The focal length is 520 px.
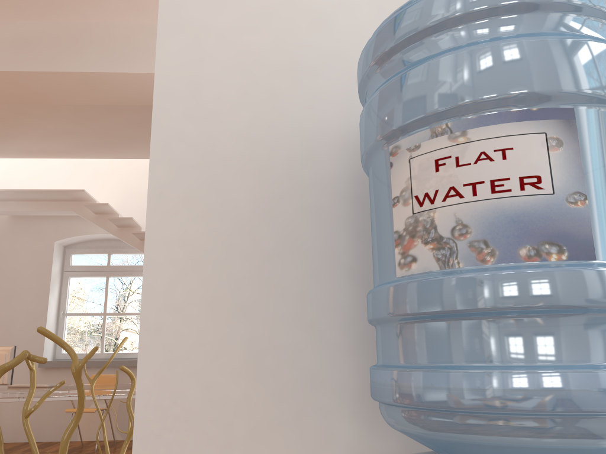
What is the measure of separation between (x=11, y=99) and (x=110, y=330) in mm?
5893

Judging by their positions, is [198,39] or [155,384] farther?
[198,39]

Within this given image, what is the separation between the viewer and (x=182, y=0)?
1.06 meters

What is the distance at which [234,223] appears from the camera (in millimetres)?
959

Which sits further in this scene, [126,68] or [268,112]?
[126,68]

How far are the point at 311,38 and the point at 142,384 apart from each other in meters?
0.73

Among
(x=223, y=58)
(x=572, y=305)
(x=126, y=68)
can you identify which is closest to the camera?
(x=572, y=305)

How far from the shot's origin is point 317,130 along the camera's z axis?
101 centimetres

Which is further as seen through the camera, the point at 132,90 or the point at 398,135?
the point at 132,90

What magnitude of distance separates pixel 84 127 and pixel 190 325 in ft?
17.1

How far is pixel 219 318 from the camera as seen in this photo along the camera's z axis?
92cm

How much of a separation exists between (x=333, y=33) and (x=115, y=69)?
3056 millimetres

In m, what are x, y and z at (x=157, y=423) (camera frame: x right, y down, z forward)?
(-0.24, 0.33, 0.87)

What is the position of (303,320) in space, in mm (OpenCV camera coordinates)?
(2, 164, 924)

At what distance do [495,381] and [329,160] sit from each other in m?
0.58

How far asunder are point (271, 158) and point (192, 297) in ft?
0.97

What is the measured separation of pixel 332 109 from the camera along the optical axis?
3.35 ft

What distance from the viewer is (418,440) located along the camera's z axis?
23.9 inches

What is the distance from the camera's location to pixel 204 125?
100 centimetres

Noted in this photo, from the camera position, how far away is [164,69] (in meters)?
1.02

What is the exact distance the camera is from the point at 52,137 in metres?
5.74

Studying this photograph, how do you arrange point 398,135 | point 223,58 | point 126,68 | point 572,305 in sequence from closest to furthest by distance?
point 572,305 < point 398,135 < point 223,58 < point 126,68

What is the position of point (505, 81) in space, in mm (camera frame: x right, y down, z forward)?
(219, -157, 566)
